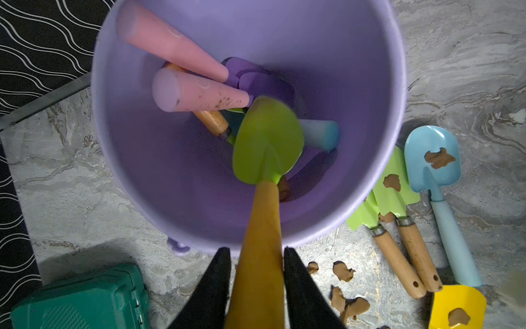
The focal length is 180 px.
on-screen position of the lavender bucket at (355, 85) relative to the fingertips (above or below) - above
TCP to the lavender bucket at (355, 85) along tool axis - 8.9 centimeters
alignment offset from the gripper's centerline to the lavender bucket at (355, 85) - 7.5 centimeters to the right, 6.9 centimeters up
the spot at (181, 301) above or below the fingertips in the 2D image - below
